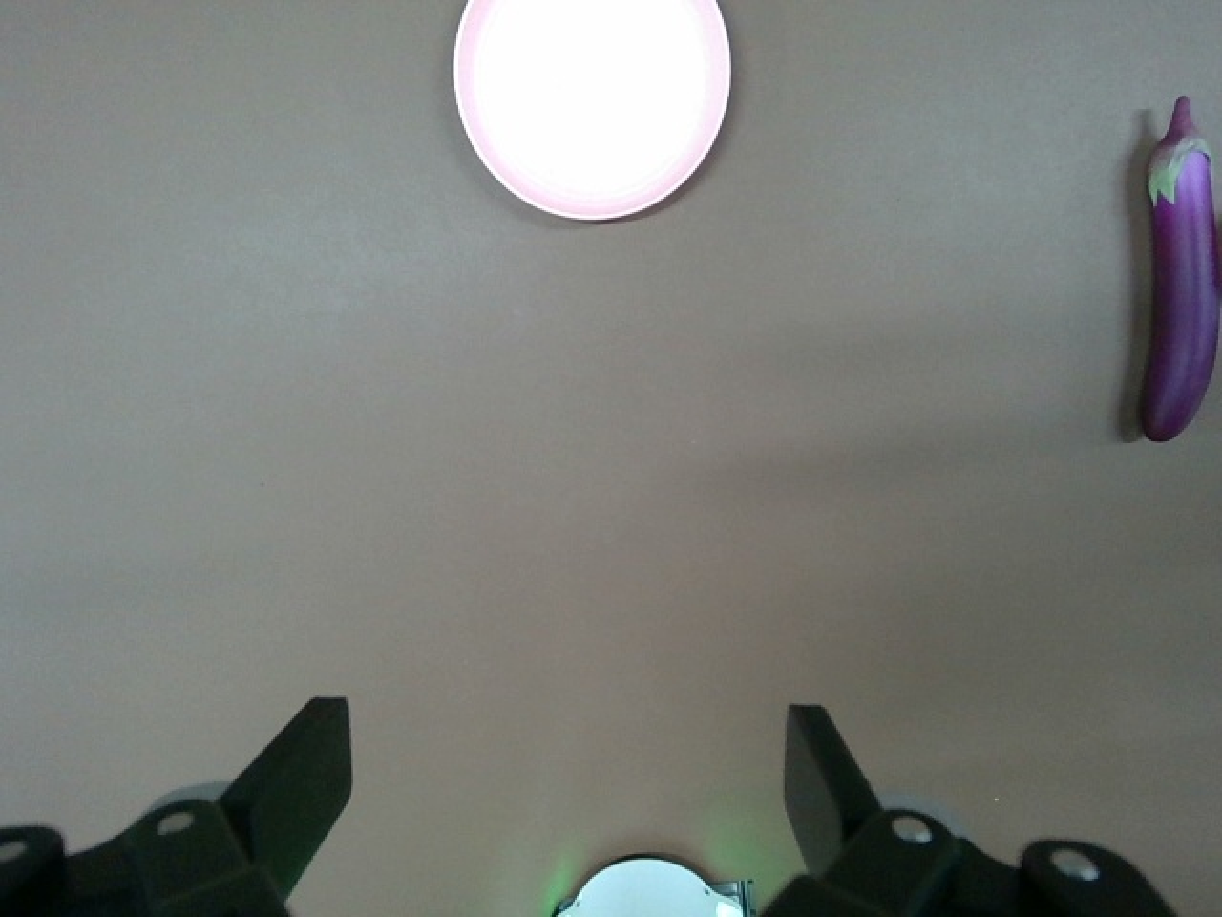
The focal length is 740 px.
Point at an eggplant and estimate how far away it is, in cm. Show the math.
Pixel: (1177, 371)
Edge pixels: (1178, 433), (1189, 99)
Span in pixels = sqrt((1189 - 1178)**2 + (433 - 99)**2) = 334 px
Real span ~ 24.5 cm
Distance from the camera = focal length * real span / span in pixels = 740 * 24.5 / 334 = 54.3 cm
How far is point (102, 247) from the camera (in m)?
0.580
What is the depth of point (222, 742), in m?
0.687
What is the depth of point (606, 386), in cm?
60.3
